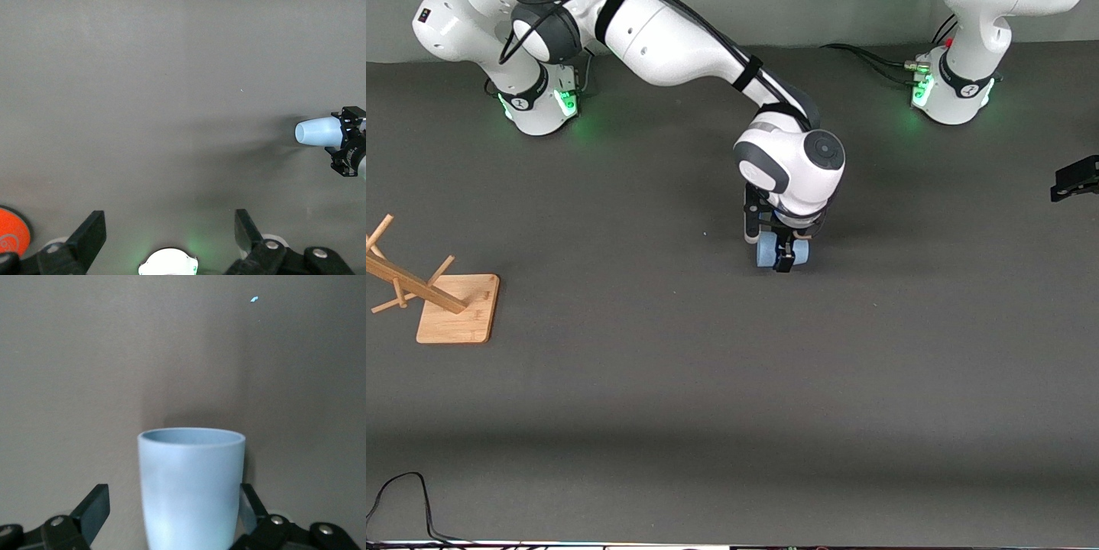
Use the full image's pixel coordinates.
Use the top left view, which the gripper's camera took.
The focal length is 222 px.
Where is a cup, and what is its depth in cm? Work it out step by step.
Pixel: (317, 131)
Opposite edges: (318, 118), (318, 145)
Span in pixels = 145 - 118 = 27 px
Real span ≈ 6.4 cm
Distance = focal length × real span / span in pixels = 222 × 6.4 / 27 = 52.6 cm
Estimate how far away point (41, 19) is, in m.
0.464
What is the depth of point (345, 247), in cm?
75.1
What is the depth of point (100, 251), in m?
0.663
